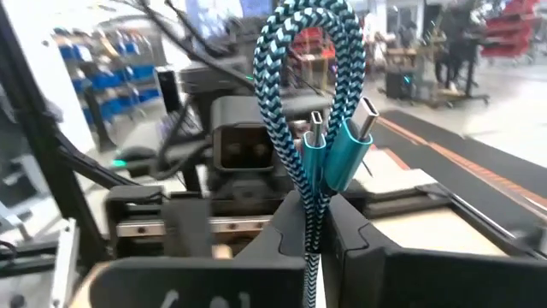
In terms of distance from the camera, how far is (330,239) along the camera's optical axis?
0.233ft

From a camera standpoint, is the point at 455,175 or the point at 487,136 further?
the point at 487,136

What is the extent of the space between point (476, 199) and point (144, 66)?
5.20 m

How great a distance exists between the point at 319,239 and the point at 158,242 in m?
0.15

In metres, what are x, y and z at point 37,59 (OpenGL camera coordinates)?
(-3.071, 1.226, -3.506)

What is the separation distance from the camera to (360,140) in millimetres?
75

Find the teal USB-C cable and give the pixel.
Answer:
[308, 94]

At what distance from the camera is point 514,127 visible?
3.19 meters

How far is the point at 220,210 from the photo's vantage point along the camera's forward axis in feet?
0.64

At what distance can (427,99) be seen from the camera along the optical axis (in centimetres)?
450.4

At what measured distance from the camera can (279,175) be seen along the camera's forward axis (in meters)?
0.21

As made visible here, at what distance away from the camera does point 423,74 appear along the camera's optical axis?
15.265 ft

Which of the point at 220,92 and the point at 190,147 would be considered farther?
the point at 190,147

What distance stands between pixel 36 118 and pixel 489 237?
78.1 cm

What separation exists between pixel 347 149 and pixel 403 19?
5.66 m

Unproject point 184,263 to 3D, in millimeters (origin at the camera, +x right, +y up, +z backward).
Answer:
(-12, -14, -35)

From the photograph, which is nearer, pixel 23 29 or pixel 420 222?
pixel 420 222

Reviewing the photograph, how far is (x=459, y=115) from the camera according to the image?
3.81m
